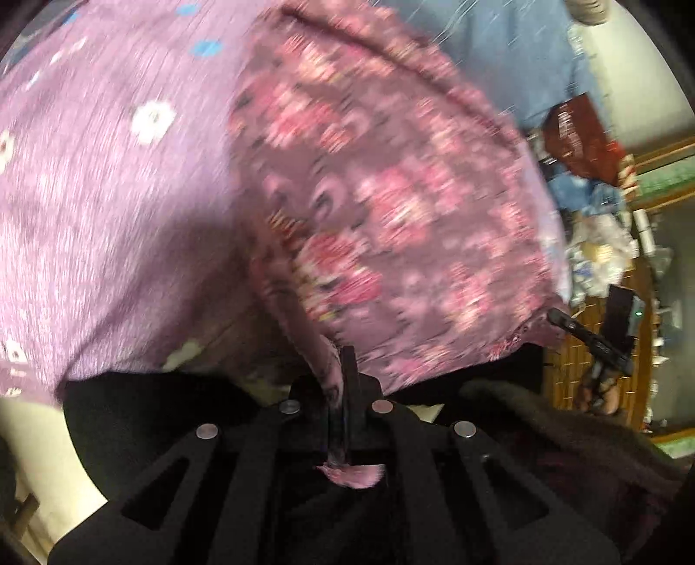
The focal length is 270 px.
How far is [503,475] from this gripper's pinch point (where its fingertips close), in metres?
0.094

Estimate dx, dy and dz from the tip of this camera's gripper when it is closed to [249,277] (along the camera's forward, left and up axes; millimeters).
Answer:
(-4, 44, 41)

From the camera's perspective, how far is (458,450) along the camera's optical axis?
60mm

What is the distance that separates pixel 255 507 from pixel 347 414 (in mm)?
45

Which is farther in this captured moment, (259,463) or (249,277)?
(249,277)

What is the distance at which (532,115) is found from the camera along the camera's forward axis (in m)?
0.466

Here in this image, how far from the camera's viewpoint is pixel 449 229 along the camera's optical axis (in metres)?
0.201

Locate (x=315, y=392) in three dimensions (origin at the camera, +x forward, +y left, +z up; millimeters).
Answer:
(93, 9, -38)

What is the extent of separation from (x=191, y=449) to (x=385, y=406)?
62 mm

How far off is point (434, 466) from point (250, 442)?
0.049 m

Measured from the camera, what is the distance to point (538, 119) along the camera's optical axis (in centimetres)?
47.3

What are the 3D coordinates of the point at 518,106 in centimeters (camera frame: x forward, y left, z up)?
(44.7, -45.2, 46.2)

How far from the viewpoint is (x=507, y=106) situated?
453 mm

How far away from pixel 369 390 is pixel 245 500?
2.40 inches

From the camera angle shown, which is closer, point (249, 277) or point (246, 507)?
point (246, 507)

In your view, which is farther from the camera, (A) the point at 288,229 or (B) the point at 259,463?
(A) the point at 288,229

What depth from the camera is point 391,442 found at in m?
0.067

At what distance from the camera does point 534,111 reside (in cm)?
45.0

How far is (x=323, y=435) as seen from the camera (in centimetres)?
7.4

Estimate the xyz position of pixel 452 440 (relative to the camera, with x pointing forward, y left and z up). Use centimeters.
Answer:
(6.6, -3.3, -4.5)

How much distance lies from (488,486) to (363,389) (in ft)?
0.189

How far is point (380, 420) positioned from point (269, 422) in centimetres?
3.4

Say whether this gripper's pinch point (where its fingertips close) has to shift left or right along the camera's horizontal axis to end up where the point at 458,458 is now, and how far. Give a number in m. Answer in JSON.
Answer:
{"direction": "right", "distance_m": 0.033}

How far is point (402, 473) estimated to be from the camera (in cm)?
5.3
